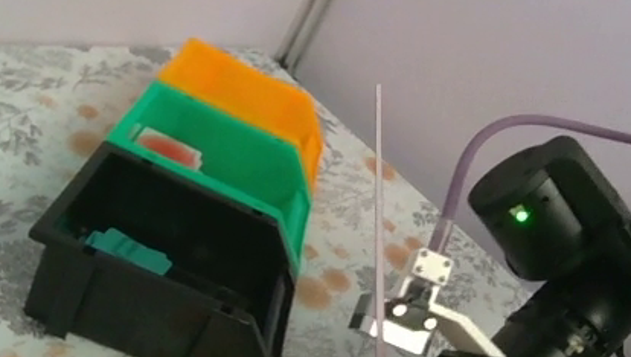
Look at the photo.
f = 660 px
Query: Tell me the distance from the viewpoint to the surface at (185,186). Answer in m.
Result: 0.50 metres
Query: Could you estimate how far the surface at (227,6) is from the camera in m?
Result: 0.87 metres
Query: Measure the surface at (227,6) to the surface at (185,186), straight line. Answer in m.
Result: 0.43 metres
